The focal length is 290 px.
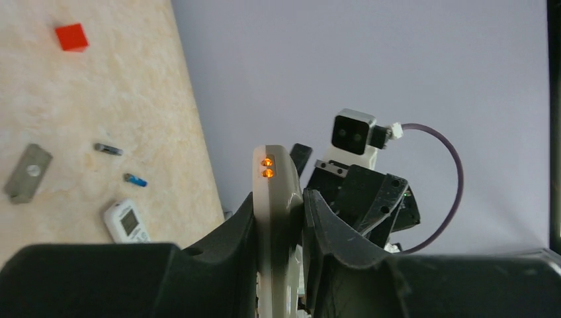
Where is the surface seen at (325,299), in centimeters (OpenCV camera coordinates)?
(1.1, 3.9, 7.9)

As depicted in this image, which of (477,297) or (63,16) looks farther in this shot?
(63,16)

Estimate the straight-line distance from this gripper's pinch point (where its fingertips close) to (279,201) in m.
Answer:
0.032

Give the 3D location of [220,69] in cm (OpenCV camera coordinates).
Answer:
(-17.8, -24.7, 78.6)

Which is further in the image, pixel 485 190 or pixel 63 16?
pixel 485 190

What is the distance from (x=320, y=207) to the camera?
0.122 m

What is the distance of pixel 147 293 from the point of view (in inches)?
1.19

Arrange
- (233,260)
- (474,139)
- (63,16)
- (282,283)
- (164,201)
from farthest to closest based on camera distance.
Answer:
(474,139) > (164,201) > (63,16) > (282,283) > (233,260)

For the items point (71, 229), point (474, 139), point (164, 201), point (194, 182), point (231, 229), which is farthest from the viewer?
point (474, 139)

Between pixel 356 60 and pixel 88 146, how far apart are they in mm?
649

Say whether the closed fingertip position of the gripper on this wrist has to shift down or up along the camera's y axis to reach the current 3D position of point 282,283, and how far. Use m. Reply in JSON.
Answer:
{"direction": "down", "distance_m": 0.034}

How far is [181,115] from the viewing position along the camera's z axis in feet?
2.134

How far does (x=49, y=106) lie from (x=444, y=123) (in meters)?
0.851

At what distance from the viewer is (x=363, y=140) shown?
0.313m

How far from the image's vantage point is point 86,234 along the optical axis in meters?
0.326

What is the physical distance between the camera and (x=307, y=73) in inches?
30.64

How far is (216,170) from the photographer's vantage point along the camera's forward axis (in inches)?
33.65

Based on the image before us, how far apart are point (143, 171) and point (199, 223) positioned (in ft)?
0.726

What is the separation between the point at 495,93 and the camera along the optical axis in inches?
30.05

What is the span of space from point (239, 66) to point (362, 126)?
1.849ft

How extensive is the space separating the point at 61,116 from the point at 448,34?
0.843 meters

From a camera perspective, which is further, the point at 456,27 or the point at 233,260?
the point at 456,27

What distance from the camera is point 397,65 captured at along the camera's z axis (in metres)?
0.761

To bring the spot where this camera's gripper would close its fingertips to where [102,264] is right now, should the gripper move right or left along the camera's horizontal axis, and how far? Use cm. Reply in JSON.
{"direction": "left", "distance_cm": 2.1}

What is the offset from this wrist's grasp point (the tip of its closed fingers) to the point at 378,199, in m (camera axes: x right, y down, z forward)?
(0.086, 0.018, 0.116)

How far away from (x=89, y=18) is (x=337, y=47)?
559mm

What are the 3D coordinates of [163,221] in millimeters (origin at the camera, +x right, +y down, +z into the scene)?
(-211, 109, 495)
